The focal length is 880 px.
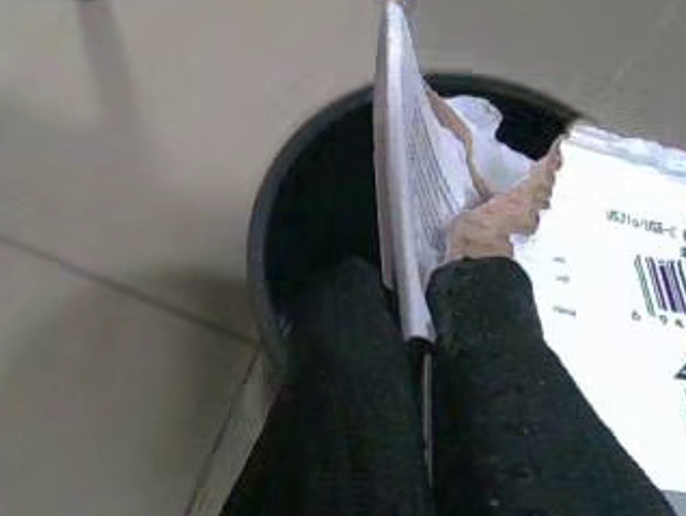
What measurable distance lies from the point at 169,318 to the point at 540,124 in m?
0.329

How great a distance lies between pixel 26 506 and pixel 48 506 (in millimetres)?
15

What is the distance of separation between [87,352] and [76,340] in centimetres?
1.3

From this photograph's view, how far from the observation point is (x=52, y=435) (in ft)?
2.060

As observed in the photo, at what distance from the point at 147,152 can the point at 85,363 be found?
0.618ft

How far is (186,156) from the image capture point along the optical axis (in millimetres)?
737

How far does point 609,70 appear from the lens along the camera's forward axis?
85.5 cm

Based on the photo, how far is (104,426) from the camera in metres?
0.636

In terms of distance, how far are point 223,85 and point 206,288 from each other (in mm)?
194

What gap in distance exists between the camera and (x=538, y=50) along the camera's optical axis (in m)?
0.849

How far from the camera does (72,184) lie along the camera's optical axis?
0.708 meters

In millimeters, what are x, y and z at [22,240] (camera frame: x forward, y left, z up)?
(682, 252, 14)

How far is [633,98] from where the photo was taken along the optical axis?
33.37 inches

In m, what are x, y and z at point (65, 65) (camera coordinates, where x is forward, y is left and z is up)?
(0.750, 0.241, 0.167)

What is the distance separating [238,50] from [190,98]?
0.068 meters

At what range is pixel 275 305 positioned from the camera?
1.532 feet

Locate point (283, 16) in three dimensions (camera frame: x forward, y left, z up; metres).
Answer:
(0.813, 0.056, 0.227)

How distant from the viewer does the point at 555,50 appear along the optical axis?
0.853 meters
